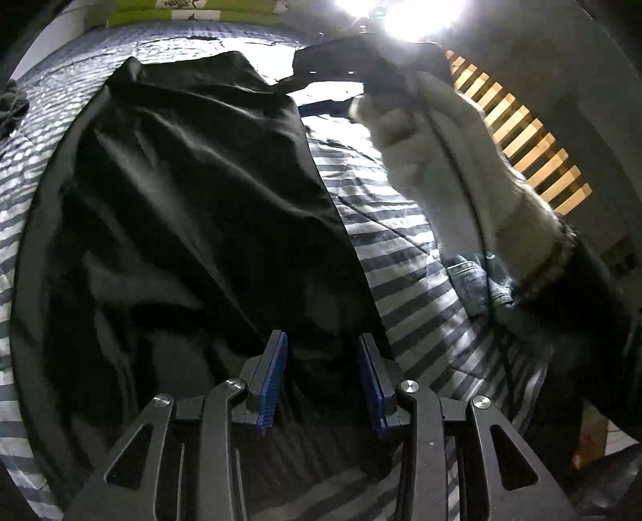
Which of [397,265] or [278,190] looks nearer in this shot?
[278,190]

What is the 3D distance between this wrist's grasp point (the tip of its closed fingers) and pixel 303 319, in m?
0.015

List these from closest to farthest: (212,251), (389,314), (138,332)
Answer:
(138,332) < (212,251) < (389,314)

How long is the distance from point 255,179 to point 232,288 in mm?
78

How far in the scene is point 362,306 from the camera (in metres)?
0.152

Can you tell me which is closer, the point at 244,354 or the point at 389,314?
the point at 244,354

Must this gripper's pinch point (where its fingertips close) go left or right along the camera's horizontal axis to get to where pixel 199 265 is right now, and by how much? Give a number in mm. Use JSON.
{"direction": "left", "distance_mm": 63}

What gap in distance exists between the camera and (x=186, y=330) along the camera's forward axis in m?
0.107

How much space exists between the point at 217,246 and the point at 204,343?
54 mm

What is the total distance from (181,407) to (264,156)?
16.8 cm

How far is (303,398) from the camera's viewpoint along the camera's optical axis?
119 millimetres

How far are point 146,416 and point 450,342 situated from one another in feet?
0.763

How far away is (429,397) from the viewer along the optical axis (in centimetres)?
6.9

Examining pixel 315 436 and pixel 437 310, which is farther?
pixel 437 310

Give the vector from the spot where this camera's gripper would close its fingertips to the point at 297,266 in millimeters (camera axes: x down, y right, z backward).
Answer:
(-39, -14, -16)

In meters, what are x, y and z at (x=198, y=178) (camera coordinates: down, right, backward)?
(-0.060, -0.078, -0.135)

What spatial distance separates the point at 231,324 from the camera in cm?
11.9

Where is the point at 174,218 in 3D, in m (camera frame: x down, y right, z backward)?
(-0.031, -0.082, -0.118)

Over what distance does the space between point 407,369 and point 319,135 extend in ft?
0.891

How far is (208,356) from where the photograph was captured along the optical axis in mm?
108

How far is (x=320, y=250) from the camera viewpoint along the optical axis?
0.500ft

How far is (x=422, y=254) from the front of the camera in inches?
9.63

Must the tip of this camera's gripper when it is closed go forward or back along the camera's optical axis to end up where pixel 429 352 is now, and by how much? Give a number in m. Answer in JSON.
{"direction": "forward", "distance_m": 0.056}

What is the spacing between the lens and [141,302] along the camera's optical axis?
97 mm

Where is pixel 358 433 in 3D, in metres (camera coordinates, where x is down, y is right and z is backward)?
(0.095, 0.022, -0.122)

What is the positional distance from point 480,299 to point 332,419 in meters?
0.204

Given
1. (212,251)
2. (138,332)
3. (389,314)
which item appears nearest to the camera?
(138,332)
